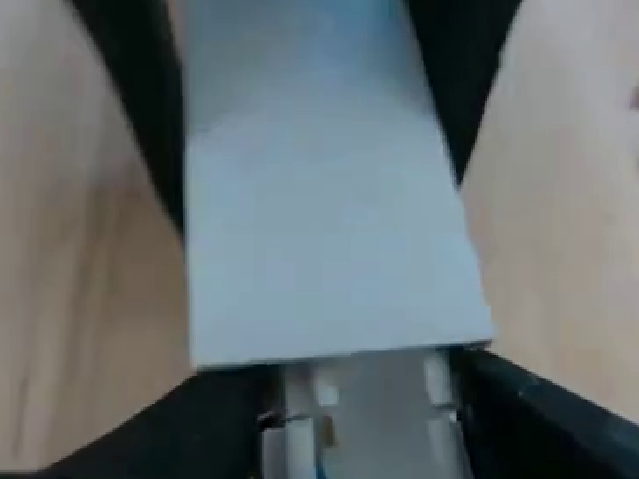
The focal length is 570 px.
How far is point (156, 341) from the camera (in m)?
0.126
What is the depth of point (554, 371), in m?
0.130
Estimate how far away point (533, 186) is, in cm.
15.2
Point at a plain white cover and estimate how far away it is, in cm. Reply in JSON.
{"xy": [332, 259], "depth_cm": 8.3}
